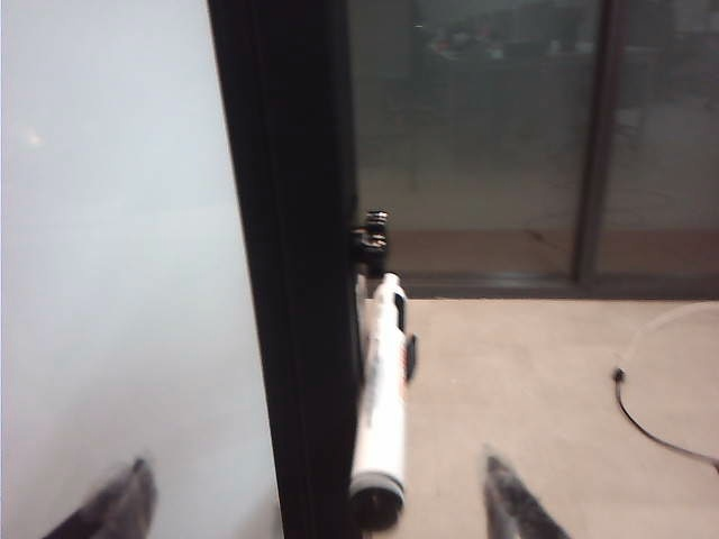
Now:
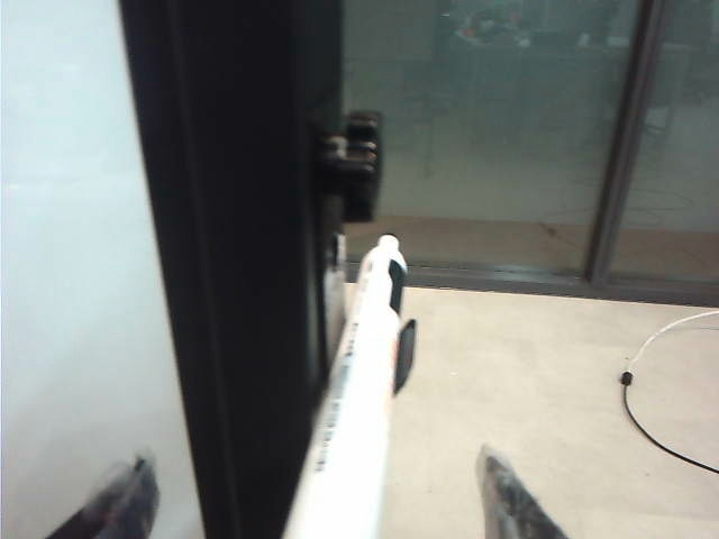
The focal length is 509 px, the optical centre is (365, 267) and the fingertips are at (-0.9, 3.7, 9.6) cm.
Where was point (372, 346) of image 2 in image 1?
[390, 355]
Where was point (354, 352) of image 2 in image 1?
[378, 359]
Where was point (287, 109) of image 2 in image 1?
[335, 223]
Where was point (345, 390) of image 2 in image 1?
[376, 383]
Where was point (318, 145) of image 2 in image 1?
[350, 236]
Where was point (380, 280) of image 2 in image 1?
[389, 309]
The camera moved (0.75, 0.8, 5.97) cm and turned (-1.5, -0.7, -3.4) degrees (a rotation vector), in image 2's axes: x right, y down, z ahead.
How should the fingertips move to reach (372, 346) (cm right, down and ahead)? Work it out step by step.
Match in image 1: (390, 355)
Lens distortion: small
Corrected for the turn = (390, 355) rotated by (1.5, 0.7, 3.4) degrees = (391, 343)
Parallax in x = 391 - 372 = 19 px
Pixels from centre = 391 - 365 = 26 px
Depth = (focal length · move right - pixels from centre · move ahead) / parallax = (509 · 0.75 - 26 · 5.97) / 19 = (381.75 - 155.22) / 19 = 226.53 / 19 = 11.9 cm
Right of the camera = (x - centre x) · depth / focal length = (372 - 365) · 11.9 / 509 = 0.2 cm
Down from the camera = (y - centre y) · depth / focal length = (346 - 267) · 11.9 / 509 = 1.8 cm
From the fingertips = (right, down, depth) - fingertips = (0.2, 1.8, 11.9) - (-0.9, 3.7, 9.6) = (1.1, -1.9, 2.3) cm
Would the fingertips close on that exact spot? no
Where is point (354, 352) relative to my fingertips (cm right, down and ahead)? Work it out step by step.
Match in image 1: (378, 359)
Lens distortion: small
Corrected for the turn = (378, 359) rotated by (1.5, 0.7, 3.4) degrees = (379, 346)
Parallax in x = 379 - 354 = 25 px
Pixels from centre = 379 - 365 = 14 px
Depth = (focal length · move right - pixels from centre · move ahead) / parallax = (509 · 0.75 - 14 · 5.97) / 25 = (381.75 - 83.58) / 25 = 298.17 / 25 = 11.9 cm
Right of the camera = (x - centre x) · depth / focal length = (354 - 365) · 11.9 / 509 = -0.3 cm
Down from the camera = (y - centre y) · depth / focal length = (352 - 267) · 11.9 / 509 = 2.0 cm
From the fingertips = (right, down, depth) - fingertips = (-0.3, 2.0, 11.9) - (-0.9, 3.7, 9.6) = (0.6, -1.7, 2.3) cm
Would the fingertips close on that exact spot? no
